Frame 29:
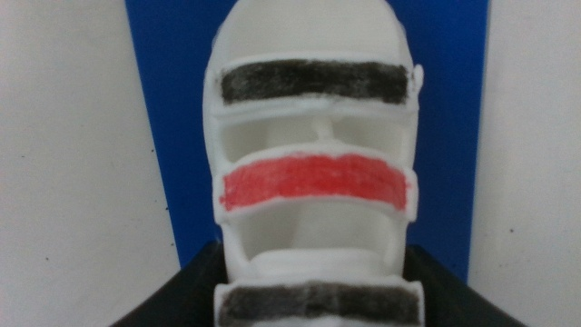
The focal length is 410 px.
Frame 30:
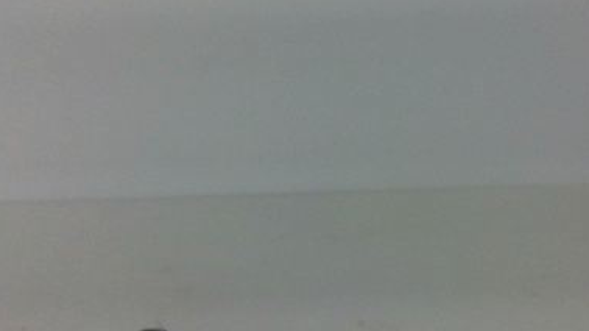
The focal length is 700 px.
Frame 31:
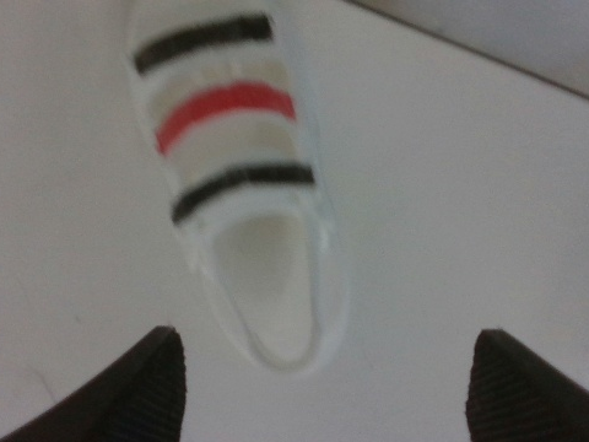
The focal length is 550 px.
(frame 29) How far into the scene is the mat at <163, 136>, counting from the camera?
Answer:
Maybe 0.131 m.
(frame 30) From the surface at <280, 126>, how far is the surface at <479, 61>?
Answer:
It's about 0.189 m.
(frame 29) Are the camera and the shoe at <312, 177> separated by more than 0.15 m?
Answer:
No
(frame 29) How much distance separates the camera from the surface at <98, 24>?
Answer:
About 0.121 m.
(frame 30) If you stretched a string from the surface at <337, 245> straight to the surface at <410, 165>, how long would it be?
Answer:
It's about 0.129 m.
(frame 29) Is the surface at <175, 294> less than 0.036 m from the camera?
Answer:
No
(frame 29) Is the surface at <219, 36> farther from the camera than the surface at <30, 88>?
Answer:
No
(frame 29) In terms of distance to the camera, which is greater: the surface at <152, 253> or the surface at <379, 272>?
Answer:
I'd go with the surface at <152, 253>.
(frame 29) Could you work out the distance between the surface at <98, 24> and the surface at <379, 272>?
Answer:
~0.104 m
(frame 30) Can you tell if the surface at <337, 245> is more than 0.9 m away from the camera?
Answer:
No
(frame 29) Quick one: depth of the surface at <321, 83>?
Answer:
The depth is 0.088 m.
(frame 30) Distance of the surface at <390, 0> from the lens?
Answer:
Roughly 0.603 m from the viewpoint.
